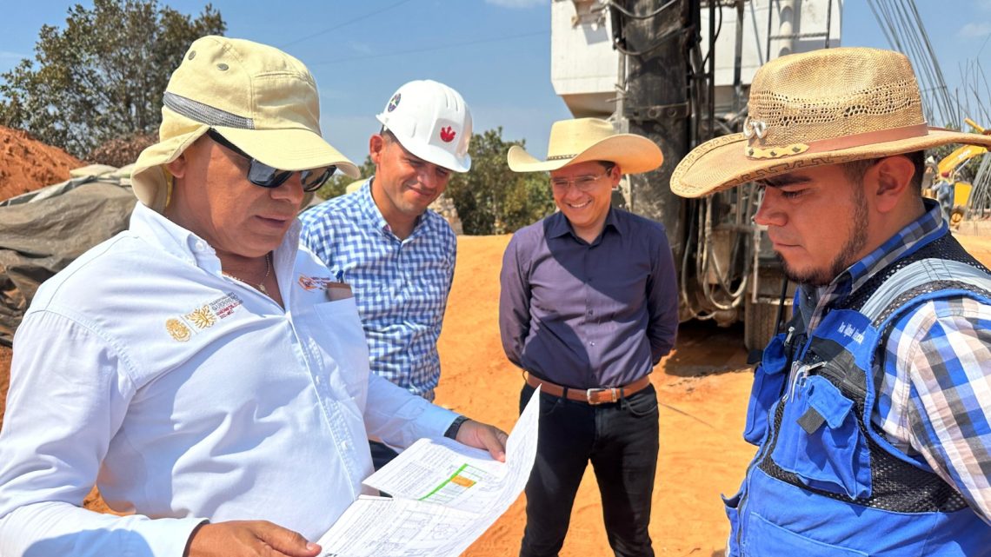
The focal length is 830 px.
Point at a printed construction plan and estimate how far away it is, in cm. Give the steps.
Position in the image: (436, 498)
Endpoints: (321, 555), (535, 446)
Apparent size = √((535 - 321)² + (555 - 446)²) = 240 px
Actual size ≈ 33.9 cm
Distance = focal length · actual size / apparent size = 830 · 33.9 / 240 = 117.2 cm
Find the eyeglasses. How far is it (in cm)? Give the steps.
Position in the image: (271, 174)
Endpoints: (206, 133), (322, 184)
Apparent size = √((322 - 206)² + (184 - 133)²) = 127 px
Actual size ≈ 17.5 cm
Distance = focal length · actual size / apparent size = 830 · 17.5 / 127 = 114.4 cm
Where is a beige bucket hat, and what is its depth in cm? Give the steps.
Position in the image: (238, 113)
Endpoints: (142, 150), (317, 99)
Apparent size = √((317 - 142)² + (150 - 99)²) = 182 px
Actual size ≈ 24.5 cm
Distance = focal length · actual size / apparent size = 830 · 24.5 / 182 = 111.7 cm
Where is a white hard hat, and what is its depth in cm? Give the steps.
Position in the image: (430, 123)
Endpoints: (395, 91), (471, 162)
Apparent size = √((471 - 395)² + (162 - 91)²) = 104 px
Actual size ≈ 23.1 cm
Distance = focal length · actual size / apparent size = 830 · 23.1 / 104 = 184.4 cm
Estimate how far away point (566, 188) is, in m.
2.107
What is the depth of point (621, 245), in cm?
210.2
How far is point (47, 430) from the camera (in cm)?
94.7
